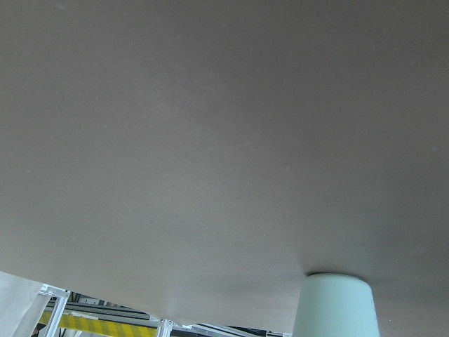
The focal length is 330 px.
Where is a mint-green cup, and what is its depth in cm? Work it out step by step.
Location: (335, 307)
Opposite edges: (298, 305), (373, 305)
Apparent size = 373 - 298 = 75 px
Actual size ≈ 5.9 cm
Distance from the camera = focal length · actual size / apparent size = 330 · 5.9 / 75 = 26.0 cm
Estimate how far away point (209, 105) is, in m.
0.117
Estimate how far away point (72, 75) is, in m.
0.115
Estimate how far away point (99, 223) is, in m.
0.264
